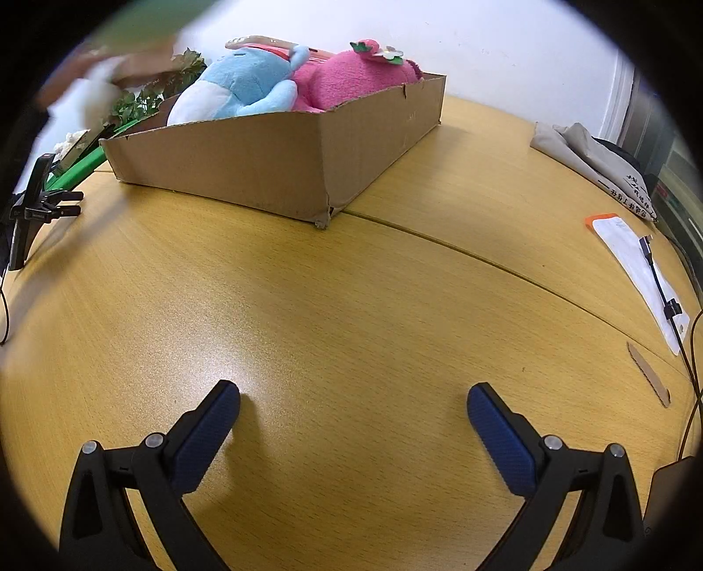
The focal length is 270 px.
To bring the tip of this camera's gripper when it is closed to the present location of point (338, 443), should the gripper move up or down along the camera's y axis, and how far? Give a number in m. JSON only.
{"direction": "down", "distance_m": 0.023}

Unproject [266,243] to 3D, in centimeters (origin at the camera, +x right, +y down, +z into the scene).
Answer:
(-5.9, -4.2, 17.8)

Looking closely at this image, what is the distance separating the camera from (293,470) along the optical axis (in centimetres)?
9.7

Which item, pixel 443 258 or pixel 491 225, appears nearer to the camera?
pixel 443 258

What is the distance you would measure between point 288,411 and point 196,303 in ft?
0.297

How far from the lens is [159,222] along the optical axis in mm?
203

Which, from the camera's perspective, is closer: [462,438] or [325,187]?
[462,438]

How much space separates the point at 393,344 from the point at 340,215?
0.364 feet

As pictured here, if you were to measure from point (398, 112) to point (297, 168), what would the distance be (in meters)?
0.127

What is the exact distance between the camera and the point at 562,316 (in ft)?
0.467

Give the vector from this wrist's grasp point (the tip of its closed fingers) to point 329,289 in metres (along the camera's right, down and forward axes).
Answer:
(-0.014, -0.045, 0.024)

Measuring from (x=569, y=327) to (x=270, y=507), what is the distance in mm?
198

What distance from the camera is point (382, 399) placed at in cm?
11.7

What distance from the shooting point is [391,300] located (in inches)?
5.88

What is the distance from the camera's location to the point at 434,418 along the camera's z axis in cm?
11.1

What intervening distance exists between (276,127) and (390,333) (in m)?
0.135

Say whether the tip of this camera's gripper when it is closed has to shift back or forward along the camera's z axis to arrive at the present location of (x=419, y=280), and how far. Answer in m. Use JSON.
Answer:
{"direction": "forward", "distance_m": 0.029}

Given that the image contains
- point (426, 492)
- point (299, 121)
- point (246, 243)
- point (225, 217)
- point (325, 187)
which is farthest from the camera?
point (225, 217)

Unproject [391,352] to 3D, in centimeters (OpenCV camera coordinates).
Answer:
(1.9, 2.3, 13.1)

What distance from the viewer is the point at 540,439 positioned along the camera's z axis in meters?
0.063

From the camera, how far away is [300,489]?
92 mm

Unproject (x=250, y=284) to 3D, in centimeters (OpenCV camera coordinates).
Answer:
(-6.2, -1.2, 15.6)

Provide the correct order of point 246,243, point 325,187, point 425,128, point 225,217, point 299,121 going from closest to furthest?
point 299,121 < point 325,187 < point 246,243 < point 225,217 < point 425,128

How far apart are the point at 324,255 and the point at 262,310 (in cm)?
5.4

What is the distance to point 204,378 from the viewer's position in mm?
120

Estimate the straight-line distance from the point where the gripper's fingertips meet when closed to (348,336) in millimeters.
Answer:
22

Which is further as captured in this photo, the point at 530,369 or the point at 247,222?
the point at 247,222
